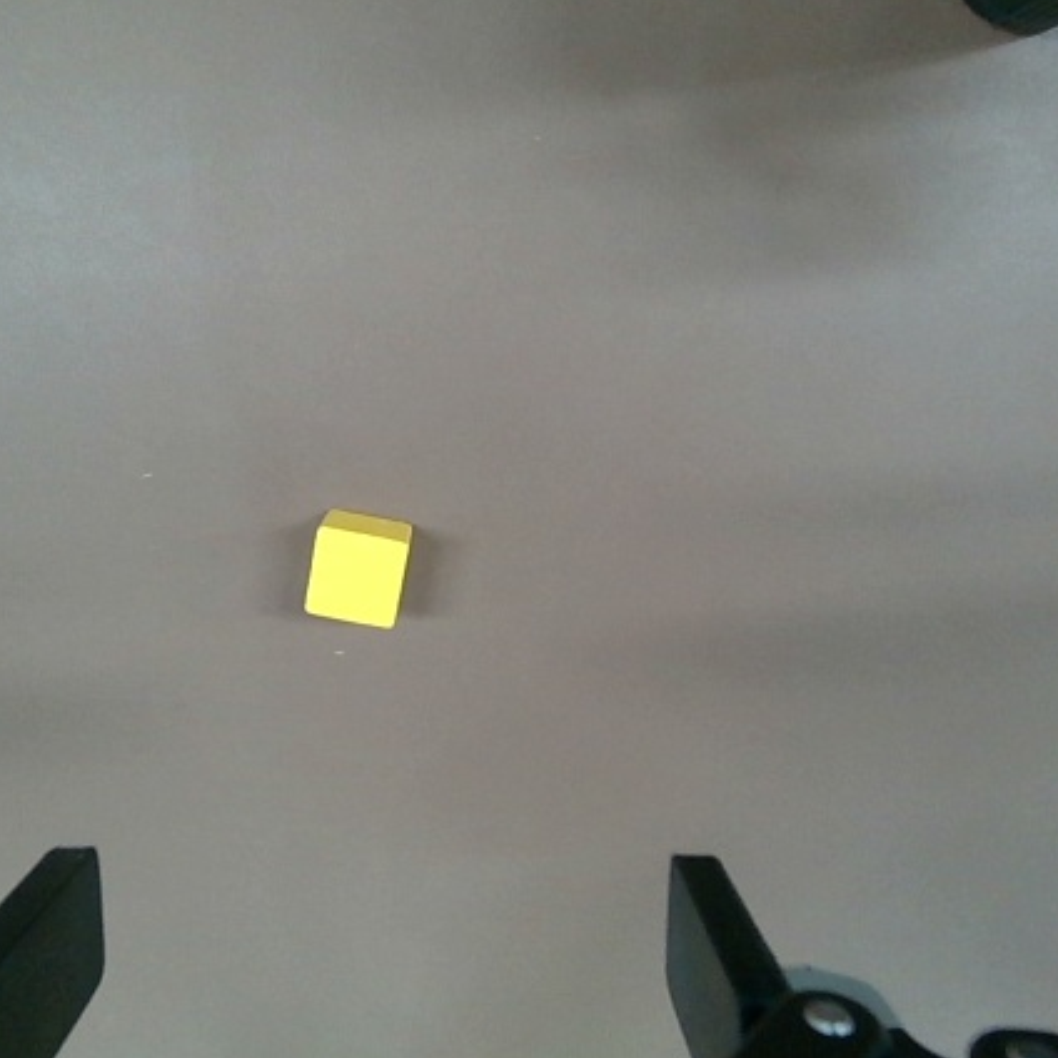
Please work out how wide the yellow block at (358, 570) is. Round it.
5 cm.
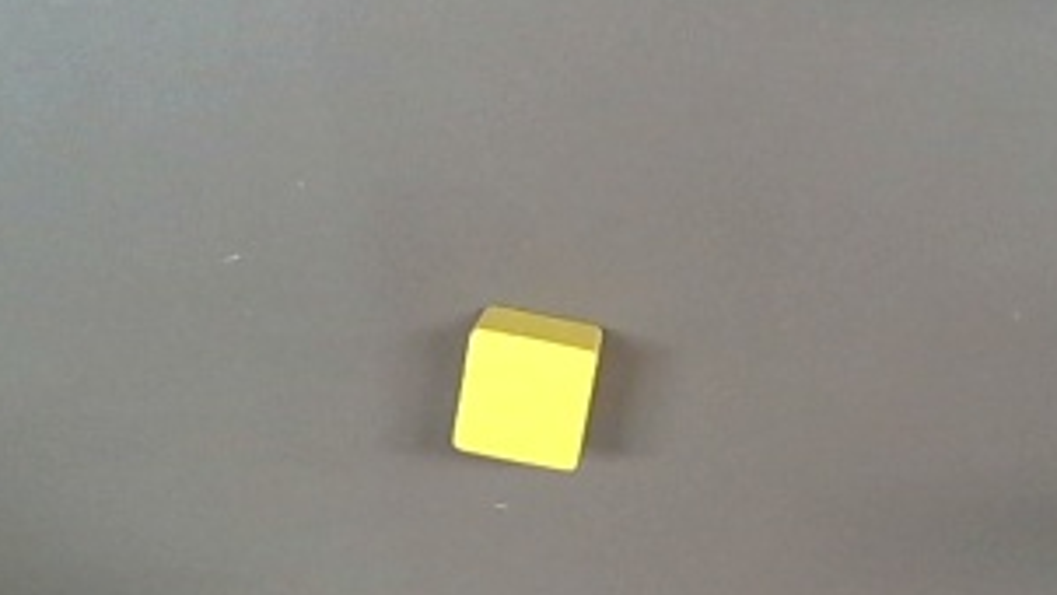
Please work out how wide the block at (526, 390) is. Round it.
5 cm.
